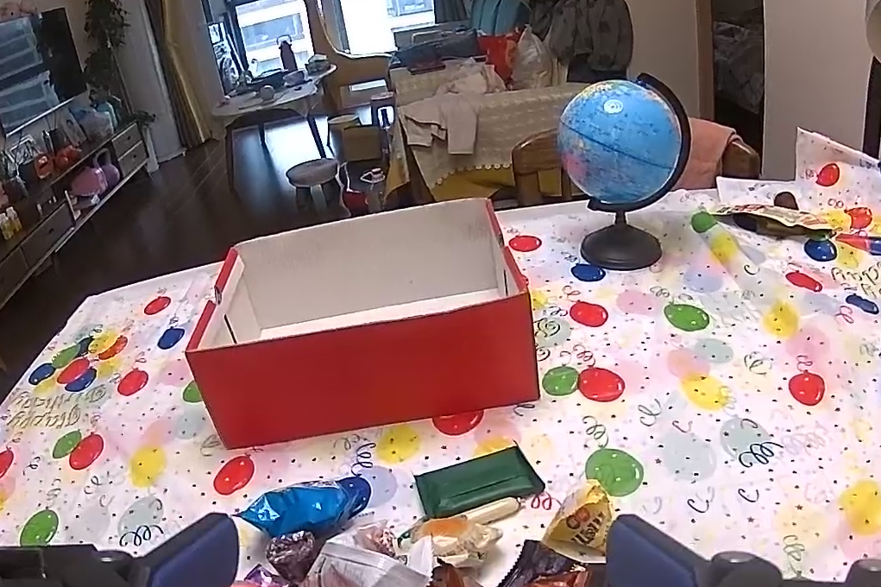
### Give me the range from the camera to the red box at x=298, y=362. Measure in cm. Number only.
48.9

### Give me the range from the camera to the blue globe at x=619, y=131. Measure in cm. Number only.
59.0

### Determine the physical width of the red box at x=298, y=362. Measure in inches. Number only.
10.5

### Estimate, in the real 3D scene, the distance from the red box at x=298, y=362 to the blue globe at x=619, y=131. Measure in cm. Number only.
38.4

